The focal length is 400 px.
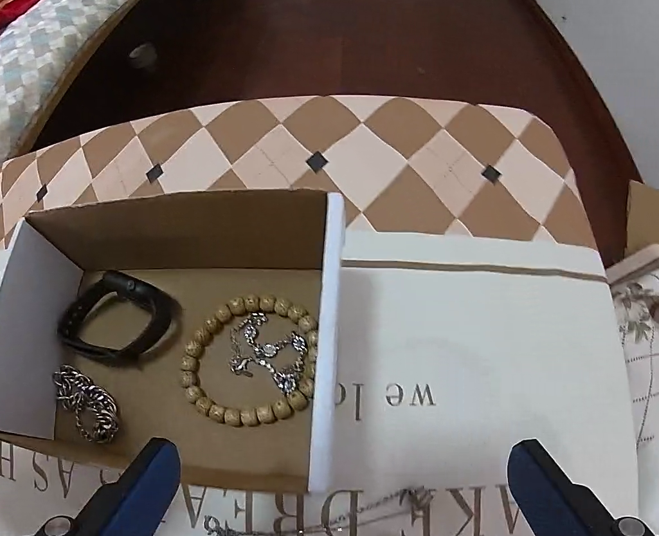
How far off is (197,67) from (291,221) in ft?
3.646

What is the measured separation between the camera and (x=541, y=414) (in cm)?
18.4

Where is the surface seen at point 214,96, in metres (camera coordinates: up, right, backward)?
(0.468, -0.307, -0.970)

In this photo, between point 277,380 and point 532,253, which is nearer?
point 277,380

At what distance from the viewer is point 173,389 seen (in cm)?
19.7

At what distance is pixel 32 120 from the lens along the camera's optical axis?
425 millimetres

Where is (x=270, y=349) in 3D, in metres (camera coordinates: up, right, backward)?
(-0.042, -0.031, -0.204)

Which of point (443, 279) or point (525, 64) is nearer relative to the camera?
point (443, 279)

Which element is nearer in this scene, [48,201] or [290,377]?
[290,377]

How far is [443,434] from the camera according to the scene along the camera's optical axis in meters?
0.183

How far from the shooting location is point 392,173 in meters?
0.256

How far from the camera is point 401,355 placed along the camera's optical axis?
7.97 inches

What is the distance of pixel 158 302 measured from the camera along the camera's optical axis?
19.4cm

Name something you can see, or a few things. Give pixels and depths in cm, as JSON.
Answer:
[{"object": "printed cloth", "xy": [474, 341], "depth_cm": 20.4}]

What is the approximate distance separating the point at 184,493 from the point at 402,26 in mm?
1357

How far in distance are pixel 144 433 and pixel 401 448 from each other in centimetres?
13.9

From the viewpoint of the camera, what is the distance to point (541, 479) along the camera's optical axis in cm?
7.6

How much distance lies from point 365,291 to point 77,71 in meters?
0.681
